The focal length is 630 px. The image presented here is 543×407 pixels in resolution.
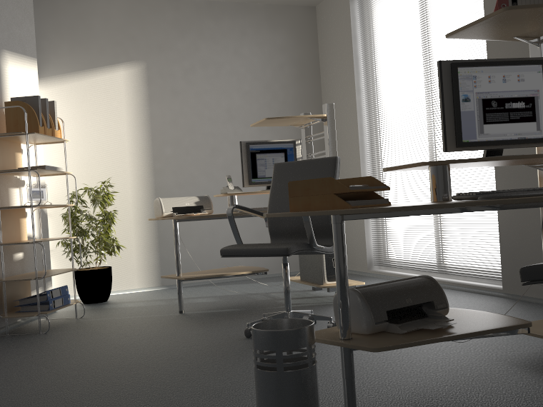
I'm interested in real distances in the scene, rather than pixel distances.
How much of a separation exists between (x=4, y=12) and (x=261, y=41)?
281 centimetres

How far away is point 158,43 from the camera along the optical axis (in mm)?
6544

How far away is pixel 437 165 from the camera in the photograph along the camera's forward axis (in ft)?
7.88

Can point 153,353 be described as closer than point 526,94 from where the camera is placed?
No

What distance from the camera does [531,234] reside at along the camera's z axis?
166 inches

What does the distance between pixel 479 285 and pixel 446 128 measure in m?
2.55

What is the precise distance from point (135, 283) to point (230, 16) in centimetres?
299

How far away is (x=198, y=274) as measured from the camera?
4.84 m

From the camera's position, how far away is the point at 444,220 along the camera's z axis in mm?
5446

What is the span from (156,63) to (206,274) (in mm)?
2713

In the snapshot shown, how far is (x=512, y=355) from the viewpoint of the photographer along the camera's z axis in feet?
9.45

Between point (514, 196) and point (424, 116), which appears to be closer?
point (514, 196)

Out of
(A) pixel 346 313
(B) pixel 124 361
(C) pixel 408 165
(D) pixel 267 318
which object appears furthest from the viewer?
(D) pixel 267 318

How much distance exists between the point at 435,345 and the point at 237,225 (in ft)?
12.5

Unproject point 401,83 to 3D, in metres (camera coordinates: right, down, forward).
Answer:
(1.18, -1.10, 5.77)

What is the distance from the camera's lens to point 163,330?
4.13 meters

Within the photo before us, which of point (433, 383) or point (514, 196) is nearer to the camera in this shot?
point (514, 196)

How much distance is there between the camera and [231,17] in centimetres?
682

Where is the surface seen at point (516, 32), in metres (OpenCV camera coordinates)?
(1.09, -0.76, 2.80)

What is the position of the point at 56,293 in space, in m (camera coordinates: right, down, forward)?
(-1.55, 0.65, 4.61)

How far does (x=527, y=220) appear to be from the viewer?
4249mm

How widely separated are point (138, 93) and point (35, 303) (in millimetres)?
2699

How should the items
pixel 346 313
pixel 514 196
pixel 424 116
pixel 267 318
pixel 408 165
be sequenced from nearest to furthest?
pixel 514 196
pixel 346 313
pixel 408 165
pixel 267 318
pixel 424 116
